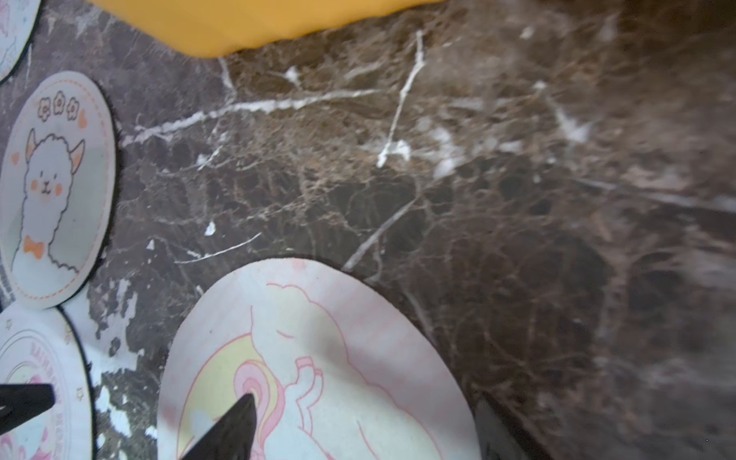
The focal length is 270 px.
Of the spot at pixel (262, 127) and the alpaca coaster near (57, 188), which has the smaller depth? The spot at pixel (262, 127)
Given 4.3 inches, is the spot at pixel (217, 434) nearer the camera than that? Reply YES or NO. YES
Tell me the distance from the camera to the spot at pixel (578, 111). Around 3.7 inches
